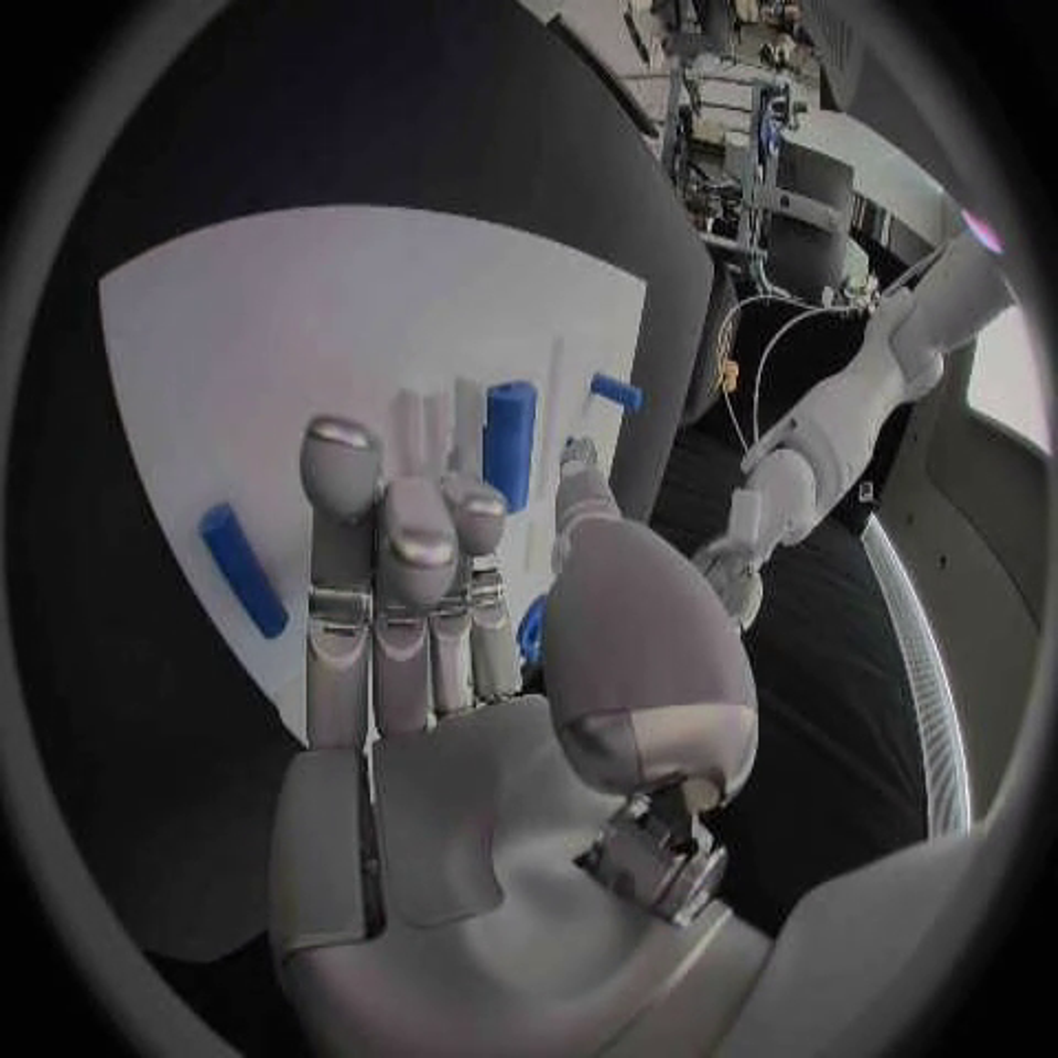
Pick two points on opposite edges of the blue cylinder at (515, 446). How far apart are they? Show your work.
Real span ≈ 2.7 cm
Edge pixels: (484, 444), (533, 448)
Span in pixels = √((533 − 484)² + (448 − 444)²) = 49 px
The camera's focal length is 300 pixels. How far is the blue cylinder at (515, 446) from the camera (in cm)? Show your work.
Depth = focal length × real span / span in pixels = 300 × 2.7 / 49 = 16.5 cm
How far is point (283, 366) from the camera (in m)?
0.084
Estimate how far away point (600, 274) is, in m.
0.204
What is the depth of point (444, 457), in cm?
16.4
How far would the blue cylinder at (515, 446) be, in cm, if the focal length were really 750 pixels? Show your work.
Depth = focal length × real span / span in pixels = 750 × 2.7 / 49 = 41.3 cm
